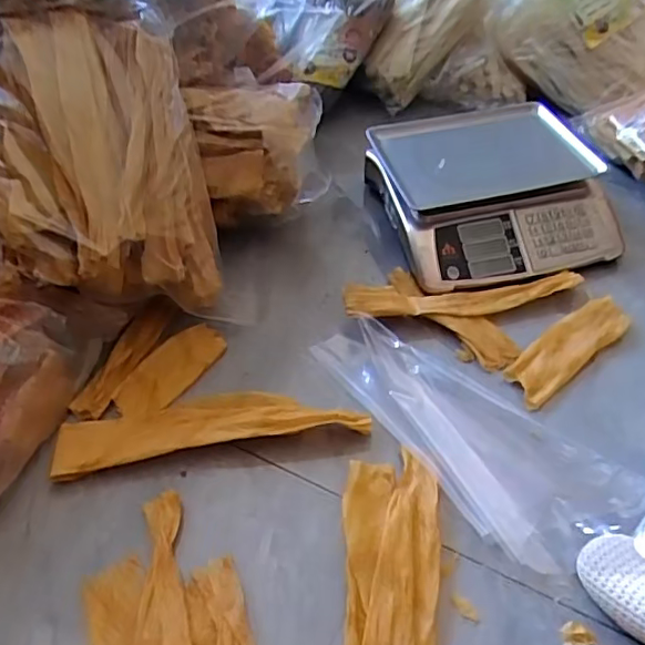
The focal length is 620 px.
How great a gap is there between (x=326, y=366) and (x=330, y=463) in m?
0.15

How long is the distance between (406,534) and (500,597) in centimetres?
11.2

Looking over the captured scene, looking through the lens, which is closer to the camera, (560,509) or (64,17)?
(560,509)

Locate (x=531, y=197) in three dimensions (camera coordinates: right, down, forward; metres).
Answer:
(0.316, -0.189, 0.936)

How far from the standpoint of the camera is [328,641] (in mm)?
609

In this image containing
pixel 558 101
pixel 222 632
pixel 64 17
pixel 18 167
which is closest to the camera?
pixel 222 632

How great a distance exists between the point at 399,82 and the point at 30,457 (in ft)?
3.06

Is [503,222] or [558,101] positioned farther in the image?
[558,101]

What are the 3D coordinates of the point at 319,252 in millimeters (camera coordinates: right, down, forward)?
(-5, -125, 1101)

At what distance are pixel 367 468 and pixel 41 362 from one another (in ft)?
1.35

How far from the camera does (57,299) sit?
793mm

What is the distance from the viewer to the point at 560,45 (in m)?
1.22

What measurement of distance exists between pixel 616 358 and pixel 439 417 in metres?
0.27

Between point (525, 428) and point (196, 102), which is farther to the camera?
point (196, 102)

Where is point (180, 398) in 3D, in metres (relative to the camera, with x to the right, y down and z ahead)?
(-0.181, 0.097, 0.787)

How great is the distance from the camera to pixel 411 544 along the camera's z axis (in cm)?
64.8

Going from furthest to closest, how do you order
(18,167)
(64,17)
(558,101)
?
(558,101)
(64,17)
(18,167)

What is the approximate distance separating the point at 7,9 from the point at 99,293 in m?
0.41

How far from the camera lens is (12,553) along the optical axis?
0.69 meters

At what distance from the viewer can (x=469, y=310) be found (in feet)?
2.91

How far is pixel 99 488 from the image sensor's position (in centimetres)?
73.4

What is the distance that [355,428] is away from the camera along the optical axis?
750mm

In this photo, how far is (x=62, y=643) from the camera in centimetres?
61.3
